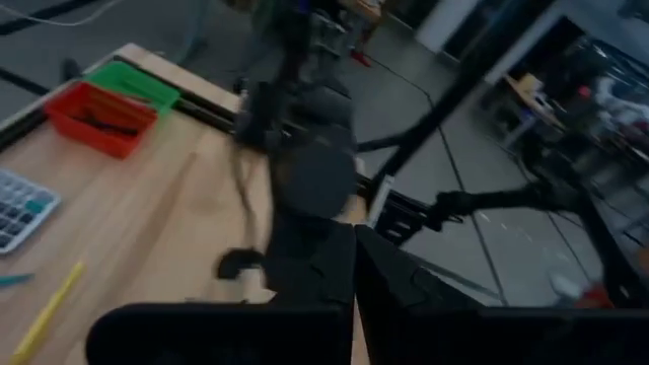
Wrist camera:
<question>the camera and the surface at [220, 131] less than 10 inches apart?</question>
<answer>no</answer>
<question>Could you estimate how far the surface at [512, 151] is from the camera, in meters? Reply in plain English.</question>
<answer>Seen from the camera, the surface at [512, 151] lies at a depth of 5.328 meters.</answer>
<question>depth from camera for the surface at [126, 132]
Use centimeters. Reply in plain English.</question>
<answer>Seen from the camera, the surface at [126, 132] lies at a depth of 67.1 centimeters.</answer>
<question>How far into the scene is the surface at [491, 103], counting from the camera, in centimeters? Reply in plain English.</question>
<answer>Measured from the camera, the surface at [491, 103] is 579.8 centimeters away.</answer>
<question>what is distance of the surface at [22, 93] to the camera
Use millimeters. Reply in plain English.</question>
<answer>The camera sees the surface at [22, 93] at a depth of 1601 millimeters.</answer>
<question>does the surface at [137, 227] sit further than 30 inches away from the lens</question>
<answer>no</answer>
